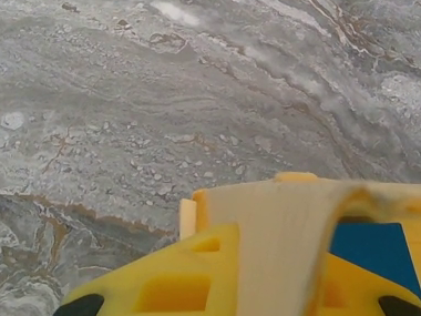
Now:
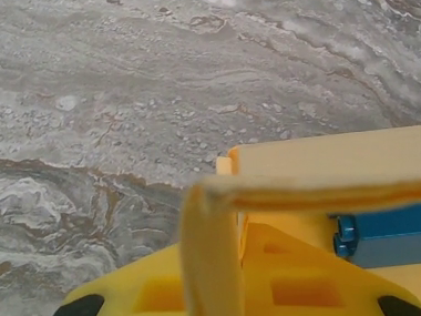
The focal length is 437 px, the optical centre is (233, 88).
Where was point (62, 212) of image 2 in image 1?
[3, 245]
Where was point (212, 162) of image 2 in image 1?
[165, 195]
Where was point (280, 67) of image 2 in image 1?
[239, 96]
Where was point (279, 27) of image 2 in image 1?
[241, 52]
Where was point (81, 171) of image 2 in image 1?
[26, 199]
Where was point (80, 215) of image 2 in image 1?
[23, 249]
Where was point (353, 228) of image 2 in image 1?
hidden
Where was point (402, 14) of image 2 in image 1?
[359, 50]
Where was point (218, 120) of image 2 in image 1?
[174, 150]
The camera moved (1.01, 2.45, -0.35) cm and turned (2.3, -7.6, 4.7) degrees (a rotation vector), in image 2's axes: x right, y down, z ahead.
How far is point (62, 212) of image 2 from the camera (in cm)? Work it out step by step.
Match in image 1: (3, 245)
Lens distortion: small
Without the rotation = (3, 245) rotated by (-2.3, 7.6, -4.7) degrees = (83, 271)
Shift in y = 271 - 212 = 59 px
Pixels from centre = 271 - 88 = 183 px
Depth = (focal length * move down - pixels from centre * move ahead) / shift = (437 * 2.45 - 183 * (-0.35)) / 59 = (1070.65 - (-64.05)) / 59 = 1134.7 / 59 = 19.2 cm
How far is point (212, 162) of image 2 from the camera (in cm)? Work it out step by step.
Match in image 1: (165, 195)
Lens distortion: small
Without the rotation = (165, 195) rotated by (-2.3, 7.6, -4.7) degrees = (233, 215)
Shift in y = 215 - 162 = 53 px
Pixels from centre = 215 - 88 = 127 px
Depth = (focal length * move down - pixels from centre * move ahead) / shift = (437 * 2.45 - 127 * (-0.35)) / 53 = (1070.65 - (-44.45)) / 53 = 1115.1 / 53 = 21.0 cm
